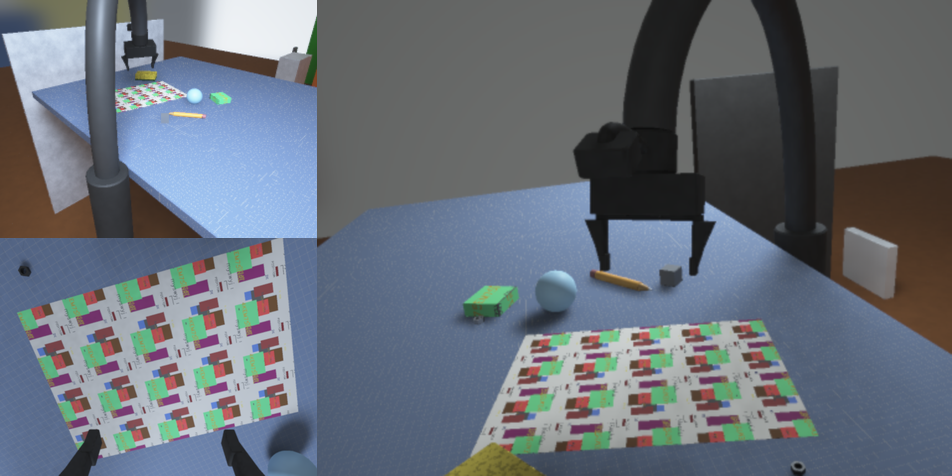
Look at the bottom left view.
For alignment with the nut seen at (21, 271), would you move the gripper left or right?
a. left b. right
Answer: a.
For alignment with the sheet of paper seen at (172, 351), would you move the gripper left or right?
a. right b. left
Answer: a.
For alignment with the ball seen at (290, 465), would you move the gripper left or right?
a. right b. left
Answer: a.
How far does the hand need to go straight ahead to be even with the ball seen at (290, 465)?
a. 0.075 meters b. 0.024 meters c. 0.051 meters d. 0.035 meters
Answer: c.
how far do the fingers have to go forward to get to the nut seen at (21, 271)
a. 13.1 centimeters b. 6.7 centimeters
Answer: a.
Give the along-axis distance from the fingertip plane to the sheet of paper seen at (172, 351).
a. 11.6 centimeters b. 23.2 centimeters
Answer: a.
